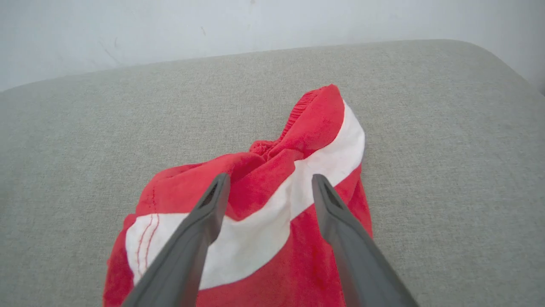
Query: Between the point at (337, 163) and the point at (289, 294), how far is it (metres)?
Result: The distance is about 0.101m.
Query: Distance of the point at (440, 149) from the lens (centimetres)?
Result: Its depth is about 21.4cm.
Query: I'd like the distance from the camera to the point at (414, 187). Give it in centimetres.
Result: About 19.1cm.
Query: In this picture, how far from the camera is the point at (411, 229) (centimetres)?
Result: 17.2cm from the camera.
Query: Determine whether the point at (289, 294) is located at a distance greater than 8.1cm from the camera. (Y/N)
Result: Y
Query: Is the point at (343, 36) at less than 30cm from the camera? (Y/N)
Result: N
